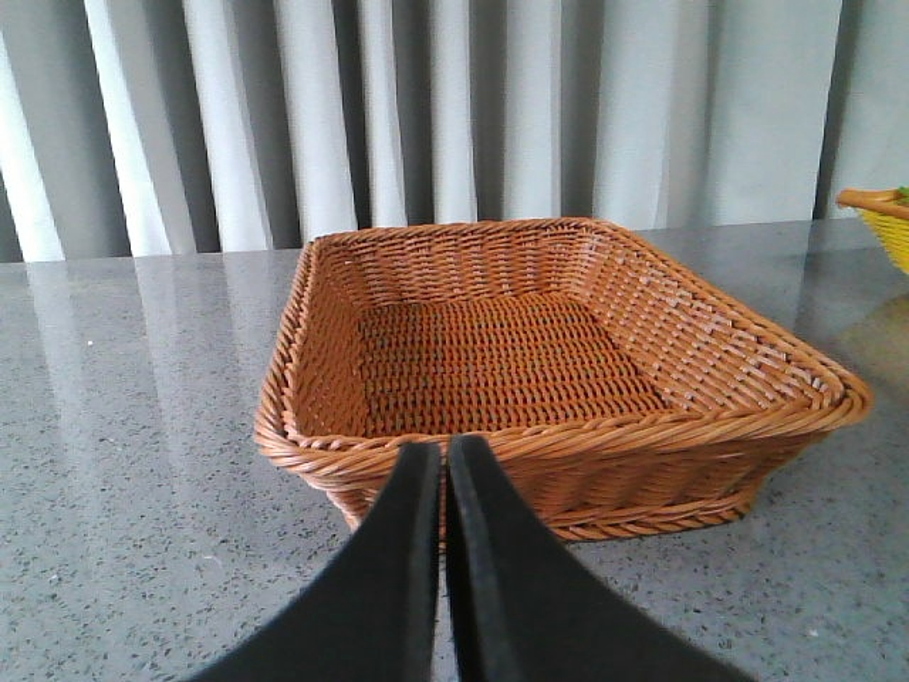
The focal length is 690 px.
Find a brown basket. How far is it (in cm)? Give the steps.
Position in the image: (796, 385)
Edge pixels: (273, 361), (870, 395)
Size in the image = √((870 - 273)² + (395 - 361)²) = 598 px
Physical size ≈ 24.7 cm
Distance = focal length × physical size / size in the image = 690 × 24.7 / 598 = 28.5 cm
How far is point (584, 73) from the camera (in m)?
0.736
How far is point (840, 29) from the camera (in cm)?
71.1
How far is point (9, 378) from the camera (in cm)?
46.9
